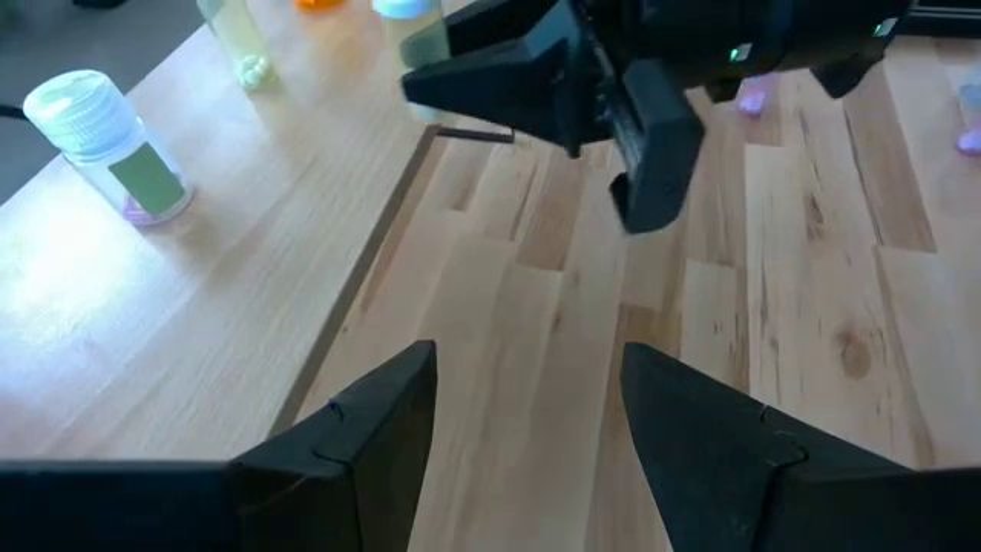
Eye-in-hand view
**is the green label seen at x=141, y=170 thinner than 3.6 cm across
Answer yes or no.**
Yes.

